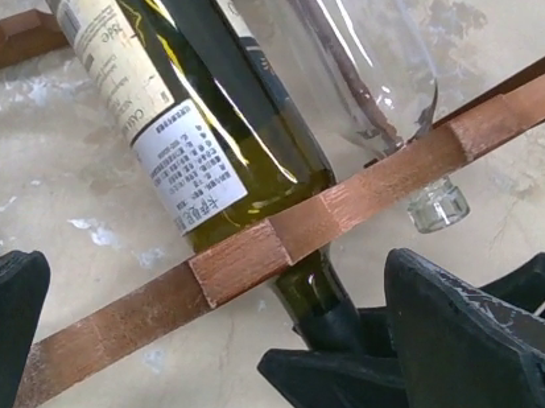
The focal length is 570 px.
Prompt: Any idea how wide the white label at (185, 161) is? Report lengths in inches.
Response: I'd put it at 1.3in.

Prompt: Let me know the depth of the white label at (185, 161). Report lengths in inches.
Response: Depth: 9.0in.

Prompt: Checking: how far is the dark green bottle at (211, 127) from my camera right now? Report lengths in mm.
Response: 230mm from the camera.

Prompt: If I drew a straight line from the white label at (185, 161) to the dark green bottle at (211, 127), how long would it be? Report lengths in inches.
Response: Around 0.7in, point to point.

